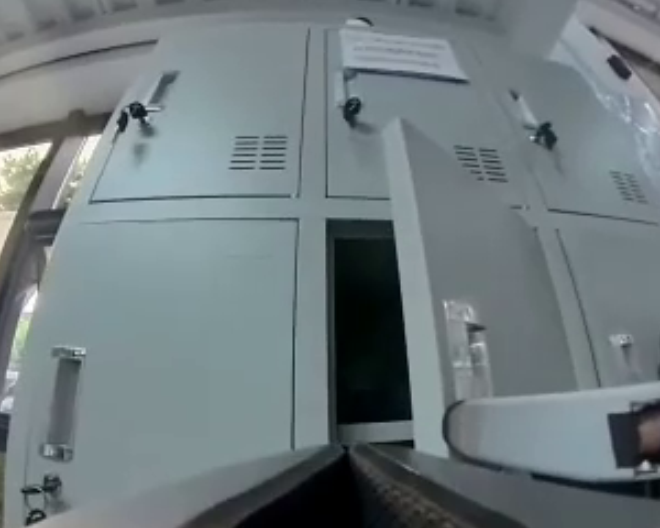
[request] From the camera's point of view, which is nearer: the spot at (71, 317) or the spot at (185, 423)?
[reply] The spot at (185, 423).
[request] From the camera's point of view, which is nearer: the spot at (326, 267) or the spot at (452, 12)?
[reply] The spot at (326, 267).
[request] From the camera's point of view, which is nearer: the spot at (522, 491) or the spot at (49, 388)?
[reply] The spot at (522, 491).
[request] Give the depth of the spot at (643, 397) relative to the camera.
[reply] 81 millimeters.
